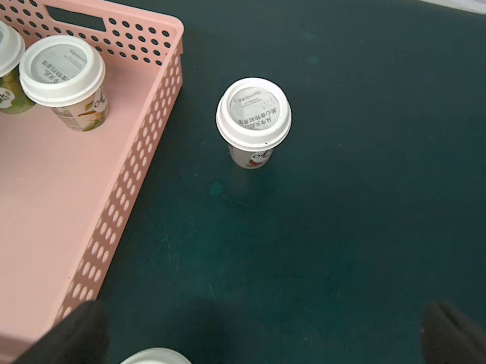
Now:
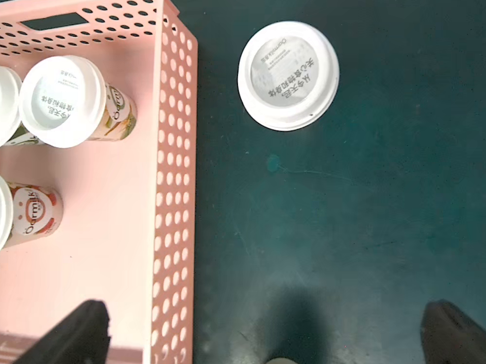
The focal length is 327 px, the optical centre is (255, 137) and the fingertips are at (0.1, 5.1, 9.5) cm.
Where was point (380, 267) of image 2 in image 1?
[282, 295]
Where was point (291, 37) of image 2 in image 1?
[265, 91]
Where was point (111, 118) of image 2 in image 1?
[92, 104]
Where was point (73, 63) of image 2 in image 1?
[85, 48]
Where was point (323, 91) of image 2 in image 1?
[279, 129]
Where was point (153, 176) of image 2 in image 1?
[122, 161]
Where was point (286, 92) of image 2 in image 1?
[251, 124]
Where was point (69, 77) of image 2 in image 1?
[75, 57]
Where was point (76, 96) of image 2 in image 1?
[75, 73]
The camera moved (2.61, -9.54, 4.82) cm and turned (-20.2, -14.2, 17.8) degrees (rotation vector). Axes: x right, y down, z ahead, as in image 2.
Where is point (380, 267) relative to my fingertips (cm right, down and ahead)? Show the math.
Match in image 1: (282, 295)
Lens distortion: small
Without the rotation = (282, 295) rotated by (20.2, 14.2, -17.8) degrees = (389, 149)
Shift in y = 149 − 267 = -118 px
Pixels from centre = 149 − 137 = 12 px
Depth = (focal length × move down − pixels from centre × move ahead) / shift = (327 × (-9.54) − 12 × 4.82) / (-118) = (-3119.58 − 57.84) / (-118) = -3177.42 / (-118) = 26.9 cm
Right of the camera ≈ 10.2 cm
Down from the camera ≈ 10.0 cm
From the fingertips = (right, down, depth) − fingertips = (10.2, 10.0, 26.9) − (0.1, 5.1, 9.5) = (10.1, 4.9, 17.4) cm
Would the fingertips close on that exact spot? no
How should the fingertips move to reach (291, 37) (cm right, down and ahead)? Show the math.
Match in image 1: (265, 91)
Lens distortion: small
Without the rotation = (265, 91) rotated by (20.2, 14.2, -17.8) degrees = (317, -56)
Shift in y = -56 − 37 = -93 px
Pixels from centre = -56 − 137 = -193 px
Depth = (focal length × move down − pixels from centre × move ahead) / shift = (327 × (-9.54) − (-193) × 4.82) / (-93) = (-3119.58 − (-930.26)) / (-93) = -2189.32 / (-93) = 23.5 cm
Right of the camera ≈ 2.6 cm
Down from the camera ≈ -6.7 cm
From the fingertips = (right, down, depth) − fingertips = (2.6, -6.7, 23.5) − (0.1, 5.1, 9.5) = (2.5, -11.8, 14.0) cm
Would the fingertips close on that exact spot? no
